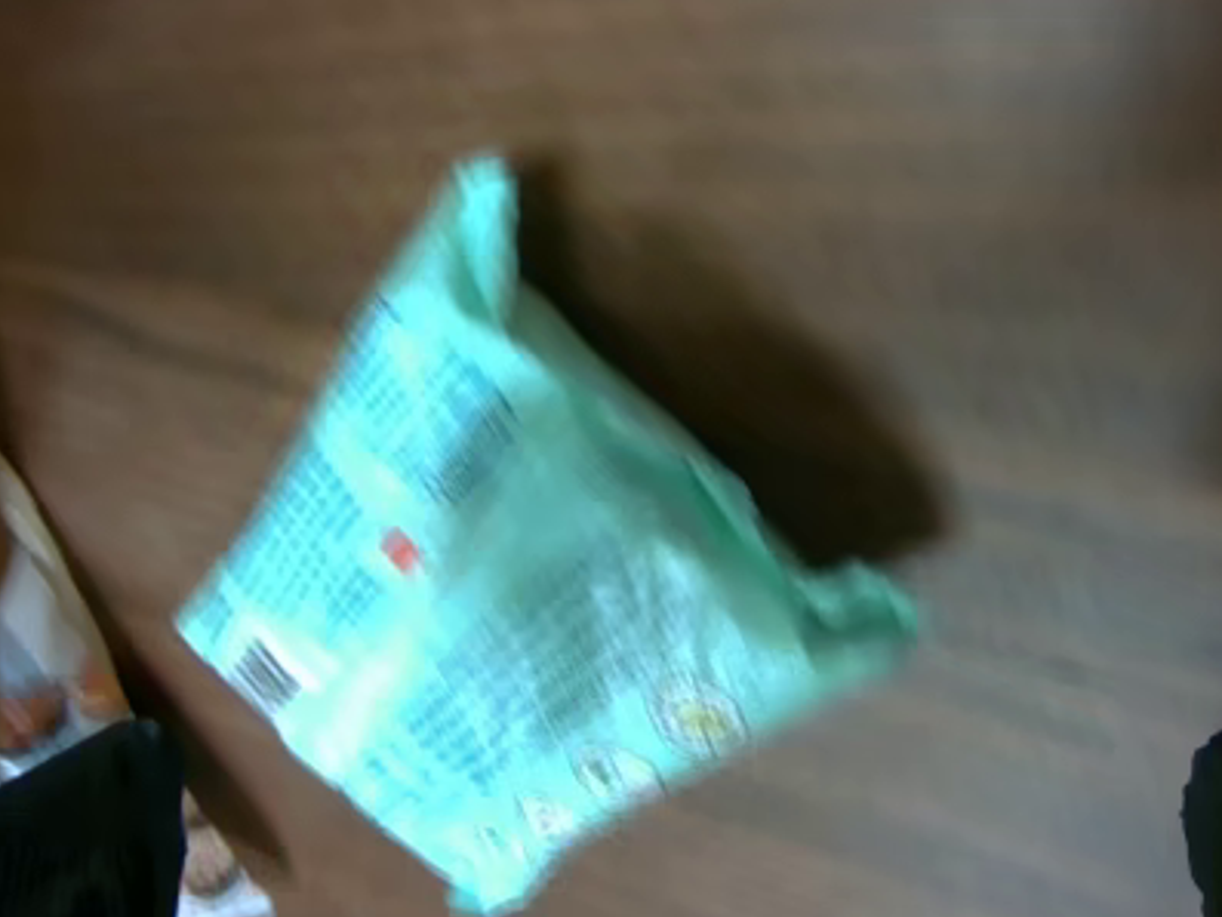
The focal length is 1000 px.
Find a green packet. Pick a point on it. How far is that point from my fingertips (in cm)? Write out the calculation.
Where the fingertips would meet: at (709, 778), depth ≈ 9.5 cm
Green packet: at (512, 616), depth ≈ 13.4 cm
Forward = object depth - fingertip depth = 13.4 - 9.5 = 3.9 cm
Right of the fingertips ≈ -2.6 cm
Down from the fingertips ≈ -0.7 cm
Straight-line distance = sqrt(forward^2 + right^2 + down^2) = sqrt(3.9^2 + (-2.6)^2 + (-0.7)^2) = 4.7 cm
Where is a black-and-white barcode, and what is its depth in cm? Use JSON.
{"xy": [266, 681], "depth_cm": 16.8}
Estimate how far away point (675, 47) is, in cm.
11.8
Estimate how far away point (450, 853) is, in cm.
16.6
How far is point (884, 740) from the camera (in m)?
0.149
